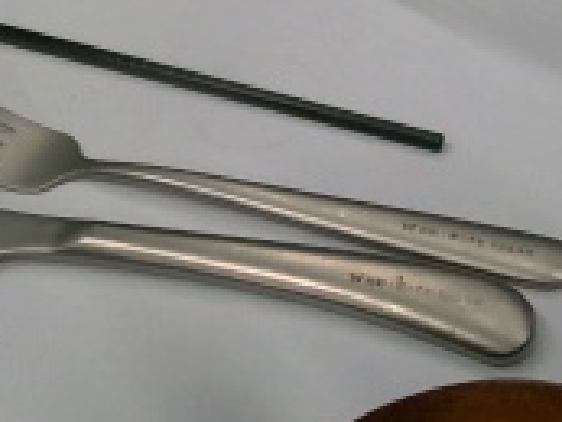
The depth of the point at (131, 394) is one hundred fifty-six millimetres.
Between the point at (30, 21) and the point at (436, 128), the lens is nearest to the point at (436, 128).
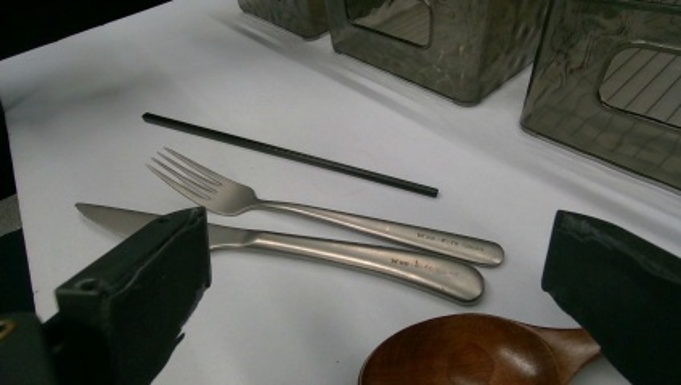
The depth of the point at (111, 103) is three hundred thirteen millimetres.
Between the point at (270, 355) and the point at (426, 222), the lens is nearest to the point at (270, 355).
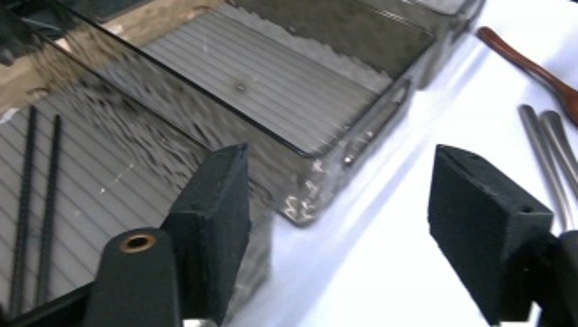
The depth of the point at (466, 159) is eighty-eight millimetres.
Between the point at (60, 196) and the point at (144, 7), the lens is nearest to the point at (60, 196).
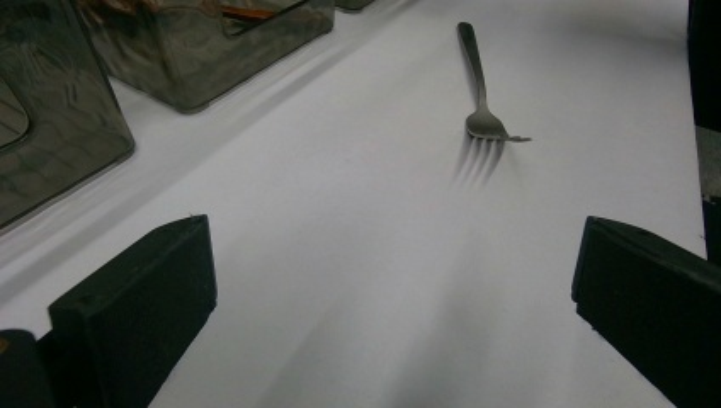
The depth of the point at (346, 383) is one hundred twenty millimetres.
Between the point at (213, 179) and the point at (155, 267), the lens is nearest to the point at (155, 267).
